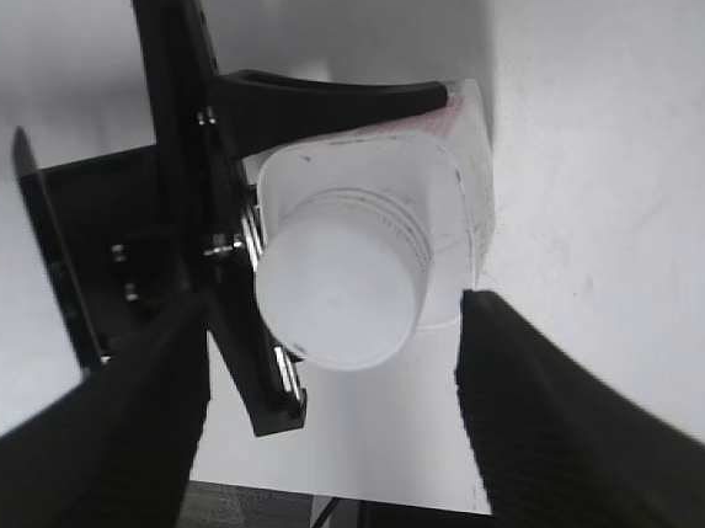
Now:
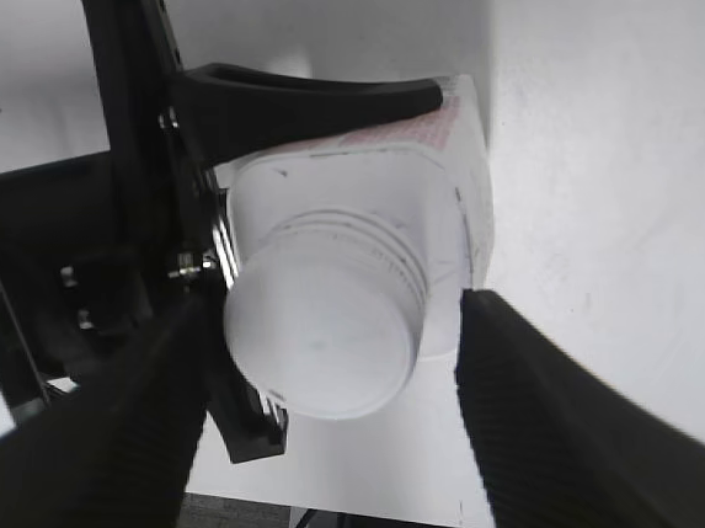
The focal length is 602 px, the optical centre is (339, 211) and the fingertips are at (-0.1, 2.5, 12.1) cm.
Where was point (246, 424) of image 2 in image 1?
[268, 401]
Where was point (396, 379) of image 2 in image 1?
[403, 330]
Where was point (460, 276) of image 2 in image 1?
[461, 248]
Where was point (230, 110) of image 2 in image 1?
[261, 107]
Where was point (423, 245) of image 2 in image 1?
[428, 218]
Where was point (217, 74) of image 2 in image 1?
[248, 78]
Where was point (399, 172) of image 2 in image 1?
[407, 155]
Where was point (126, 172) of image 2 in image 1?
[169, 163]
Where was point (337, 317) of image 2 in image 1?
[351, 275]
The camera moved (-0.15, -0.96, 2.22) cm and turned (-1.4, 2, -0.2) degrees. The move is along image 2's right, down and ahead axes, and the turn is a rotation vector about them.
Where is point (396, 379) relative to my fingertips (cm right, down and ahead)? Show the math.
In image 1: (403, 330)
Lens distortion: small
With the camera's turn undone = (403, 330) rotated by (1.4, -2, 0.2) degrees = (381, 315)
Shift in y = 315 - 379 = -64 px
Pixels from centre = 315 - 211 = 104 px
Depth = (focal length × move down - pixels from centre × move ahead) / shift = (602 × (-0.96) - 104 × 2.22) / (-64) = (-577.92 - 230.88) / (-64) = -808.8 / (-64) = 12.6 cm
Right of the camera = (x - centre x) × depth / focal length = (396 - 339) × 12.6 / 602 = 1.2 cm
Down from the camera = (y - centre y) × depth / focal length = (379 - 211) × 12.6 / 602 = 3.5 cm
From the fingertips = (right, down, depth) - fingertips = (1.2, 3.5, 12.6) - (-0.1, 2.5, 12.1) = (1.3, 1.0, 0.5) cm
Between the fingers? maybe
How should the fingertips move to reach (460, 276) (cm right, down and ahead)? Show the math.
In image 1: (461, 248)
Lens distortion: small
With the camera's turn undone = (461, 248) rotated by (1.4, -2, 0.2) degrees = (439, 233)
Shift in y = 233 - 276 = -43 px
Pixels from centre = 233 - 211 = 22 px
Depth = (focal length × move down - pixels from centre × move ahead) / shift = (602 × (-0.96) - 22 × 2.22) / (-43) = (-577.92 - 48.84) / (-43) = -626.76 / (-43) = 14.6 cm
Right of the camera = (x - centre x) × depth / focal length = (460 - 339) × 14.6 / 602 = 2.9 cm
Down from the camera = (y - centre y) × depth / focal length = (276 - 211) × 14.6 / 602 = 1.6 cm
From the fingertips = (right, down, depth) - fingertips = (2.9, 1.6, 14.6) - (-0.1, 2.5, 12.1) = (3.0, -0.9, 2.5) cm
Between the fingers? no
